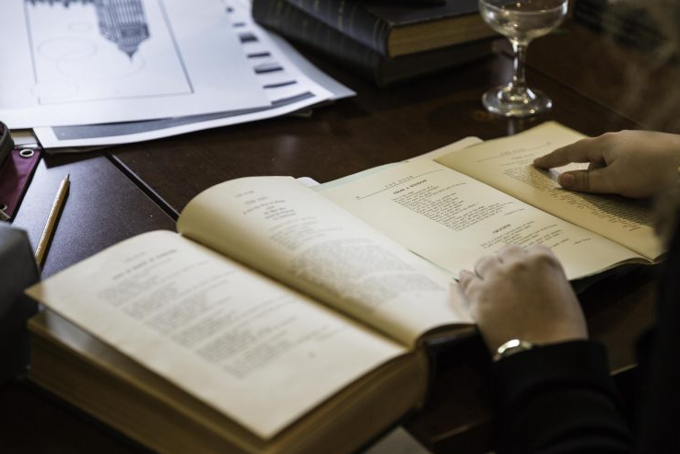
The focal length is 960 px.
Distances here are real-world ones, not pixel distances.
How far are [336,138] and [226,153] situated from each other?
0.14m

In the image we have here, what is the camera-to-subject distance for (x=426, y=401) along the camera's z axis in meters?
0.81

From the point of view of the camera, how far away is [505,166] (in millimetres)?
1140

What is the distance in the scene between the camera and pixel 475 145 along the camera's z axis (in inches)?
46.7

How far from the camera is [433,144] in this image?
1248 millimetres

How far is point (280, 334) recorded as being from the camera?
2.53ft

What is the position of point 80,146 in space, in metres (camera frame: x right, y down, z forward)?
(-0.32, -0.10, 1.21)

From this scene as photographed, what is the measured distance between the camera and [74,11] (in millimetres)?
1536

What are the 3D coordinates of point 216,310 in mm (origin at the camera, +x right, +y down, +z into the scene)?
(-100, 68, 792)

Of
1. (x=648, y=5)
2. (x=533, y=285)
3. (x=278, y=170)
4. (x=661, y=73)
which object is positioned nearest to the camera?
(x=648, y=5)

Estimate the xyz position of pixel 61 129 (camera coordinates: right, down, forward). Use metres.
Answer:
(-0.36, -0.13, 1.25)

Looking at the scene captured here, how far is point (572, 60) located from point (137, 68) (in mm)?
654

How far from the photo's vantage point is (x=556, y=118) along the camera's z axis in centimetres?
131

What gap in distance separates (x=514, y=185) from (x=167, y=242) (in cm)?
42

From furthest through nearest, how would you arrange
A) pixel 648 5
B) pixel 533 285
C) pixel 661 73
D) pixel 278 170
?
1. pixel 661 73
2. pixel 278 170
3. pixel 533 285
4. pixel 648 5

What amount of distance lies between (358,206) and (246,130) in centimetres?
30

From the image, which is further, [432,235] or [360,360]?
[432,235]

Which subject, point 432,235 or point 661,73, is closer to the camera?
point 432,235

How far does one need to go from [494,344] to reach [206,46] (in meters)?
0.81

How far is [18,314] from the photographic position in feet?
2.77

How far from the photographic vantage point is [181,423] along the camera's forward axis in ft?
2.44

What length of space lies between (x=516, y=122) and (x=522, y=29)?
0.12 metres
